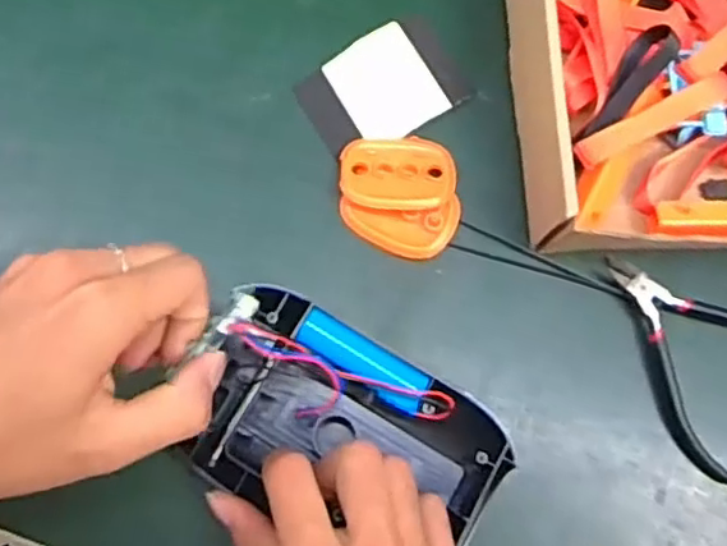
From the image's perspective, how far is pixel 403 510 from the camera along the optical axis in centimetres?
34.3

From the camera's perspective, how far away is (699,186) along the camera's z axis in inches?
17.44

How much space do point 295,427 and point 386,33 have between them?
0.231 m

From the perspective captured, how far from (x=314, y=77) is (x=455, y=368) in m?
0.184

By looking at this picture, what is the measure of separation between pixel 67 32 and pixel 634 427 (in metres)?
0.389

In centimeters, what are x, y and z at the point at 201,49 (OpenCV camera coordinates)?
(-9.8, -13.5, 44.7)

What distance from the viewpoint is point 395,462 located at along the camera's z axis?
1.184ft

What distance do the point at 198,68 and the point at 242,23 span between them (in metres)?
0.038

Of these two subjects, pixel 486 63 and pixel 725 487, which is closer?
pixel 725 487

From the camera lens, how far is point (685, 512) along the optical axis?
0.408m

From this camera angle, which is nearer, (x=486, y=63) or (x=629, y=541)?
(x=629, y=541)

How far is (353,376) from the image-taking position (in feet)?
1.235

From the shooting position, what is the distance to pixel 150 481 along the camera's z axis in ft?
1.327

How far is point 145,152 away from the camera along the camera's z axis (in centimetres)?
43.9

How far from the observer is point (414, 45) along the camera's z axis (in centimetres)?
45.1

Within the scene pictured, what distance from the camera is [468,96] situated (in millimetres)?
450

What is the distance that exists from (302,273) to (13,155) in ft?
0.591

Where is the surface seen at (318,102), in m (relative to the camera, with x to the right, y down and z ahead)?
(-0.027, -0.101, 0.444)

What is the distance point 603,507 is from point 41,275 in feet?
0.960

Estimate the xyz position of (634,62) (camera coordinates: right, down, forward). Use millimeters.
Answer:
(147, -117, 419)
